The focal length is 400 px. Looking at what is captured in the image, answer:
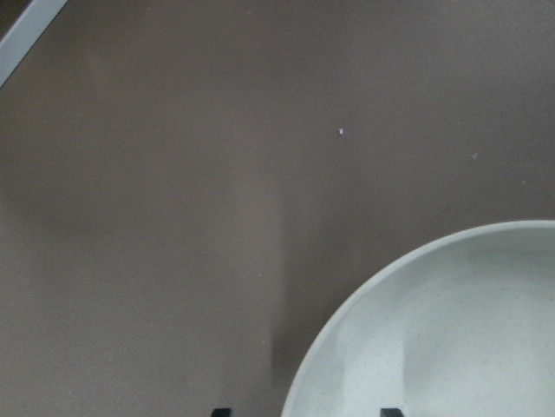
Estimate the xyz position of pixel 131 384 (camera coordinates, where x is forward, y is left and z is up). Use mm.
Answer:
(179, 65, -77)

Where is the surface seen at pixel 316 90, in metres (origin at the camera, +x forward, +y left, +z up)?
(0.185, -0.018, 0.055)

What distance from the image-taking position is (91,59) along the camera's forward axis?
0.625 feet

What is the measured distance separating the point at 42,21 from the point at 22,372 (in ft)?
0.532

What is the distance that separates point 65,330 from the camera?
18.2cm

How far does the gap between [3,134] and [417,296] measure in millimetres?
203

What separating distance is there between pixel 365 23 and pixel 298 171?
7.5 cm

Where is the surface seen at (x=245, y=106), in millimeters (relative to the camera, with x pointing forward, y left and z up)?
(186, 15, 48)

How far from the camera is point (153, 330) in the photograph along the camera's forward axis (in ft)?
0.592

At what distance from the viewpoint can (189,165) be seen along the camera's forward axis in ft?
0.608

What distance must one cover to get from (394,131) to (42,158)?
0.534 feet

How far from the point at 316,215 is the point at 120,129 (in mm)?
99

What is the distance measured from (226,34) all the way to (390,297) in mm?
139

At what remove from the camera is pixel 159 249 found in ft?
0.601

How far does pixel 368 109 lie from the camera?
0.183 metres

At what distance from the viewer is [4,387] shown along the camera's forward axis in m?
0.182

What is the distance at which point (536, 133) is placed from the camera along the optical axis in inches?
7.04

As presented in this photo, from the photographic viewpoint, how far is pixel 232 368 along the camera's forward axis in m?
0.178
